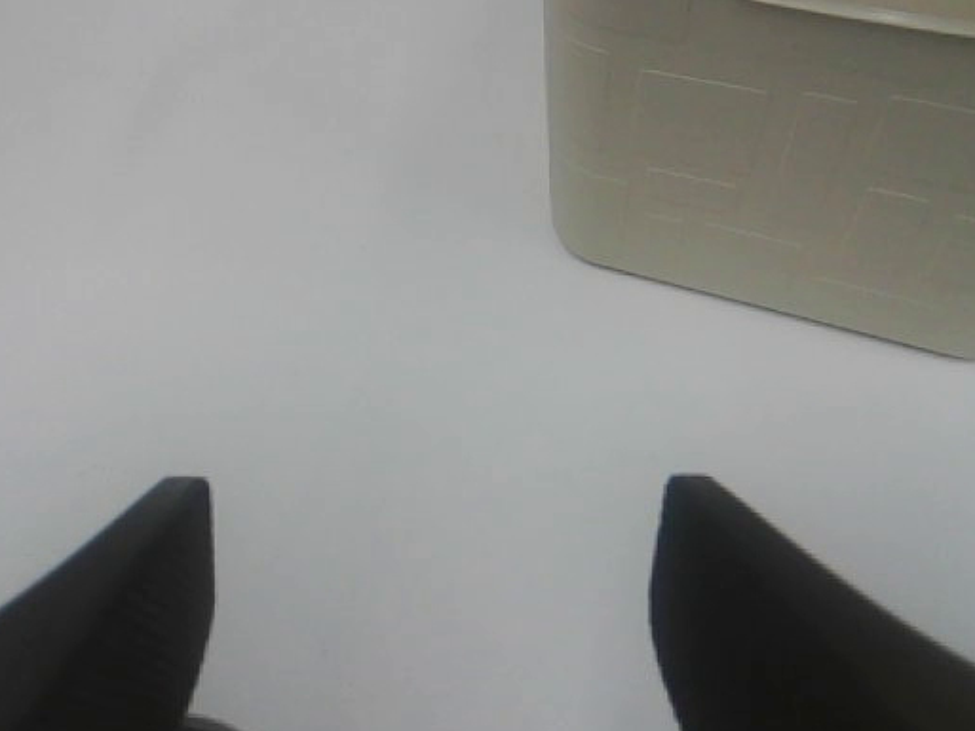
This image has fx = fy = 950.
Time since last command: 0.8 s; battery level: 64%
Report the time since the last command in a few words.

0.8 s

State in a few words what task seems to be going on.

Possibly moving toward a plastic container

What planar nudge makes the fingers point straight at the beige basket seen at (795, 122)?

0.134 metres to the right and 0.009 metres up

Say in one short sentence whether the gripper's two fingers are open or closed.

The gripper's two fingers are open.

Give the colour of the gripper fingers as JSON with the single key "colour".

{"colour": "black"}

